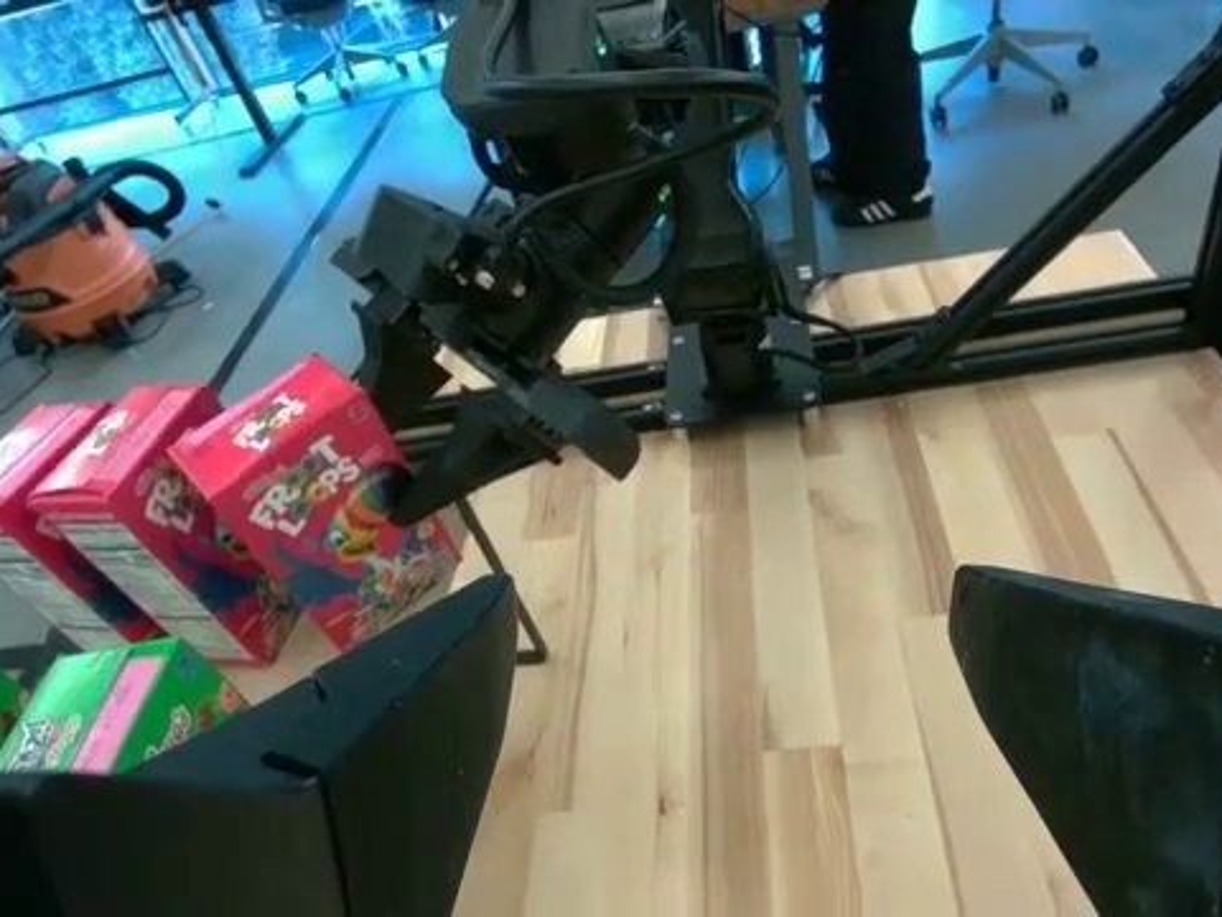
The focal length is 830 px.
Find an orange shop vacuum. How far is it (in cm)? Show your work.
Position in the image: (67, 271)
Endpoints: (39, 161), (39, 350)
Size in the image = 350 - 161 = 189 px
Physical size: about 69.6 cm
Depth = focal length * physical size / size in the image = 830 * 69.6 / 189 = 305.7 cm
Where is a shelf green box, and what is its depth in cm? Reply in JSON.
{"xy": [123, 701], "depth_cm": 23.7}
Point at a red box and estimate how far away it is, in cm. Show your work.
Position in the image: (281, 459)
Endpoints: (257, 559), (398, 449)
Size in the image = sqrt((398 - 257)^2 + (559 - 449)^2) = 179 px
Physical size: about 7.8 cm
Depth = focal length * physical size / size in the image = 830 * 7.8 / 179 = 36.2 cm
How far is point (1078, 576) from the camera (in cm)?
51.6
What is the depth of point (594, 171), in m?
0.347
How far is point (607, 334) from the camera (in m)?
0.826
